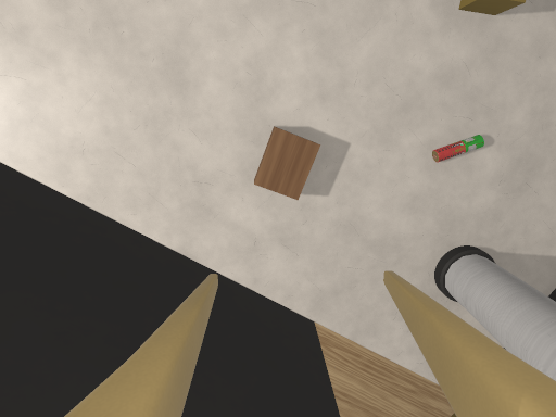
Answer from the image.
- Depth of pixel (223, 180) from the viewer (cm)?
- I'd estimate 46.4 cm.
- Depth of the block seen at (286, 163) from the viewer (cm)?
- I'd estimate 42.5 cm.
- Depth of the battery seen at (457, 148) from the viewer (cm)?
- I'd estimate 45.3 cm.
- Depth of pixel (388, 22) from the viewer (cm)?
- I'd estimate 42.1 cm.
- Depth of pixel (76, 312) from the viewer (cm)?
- I'd estimate 69.7 cm.
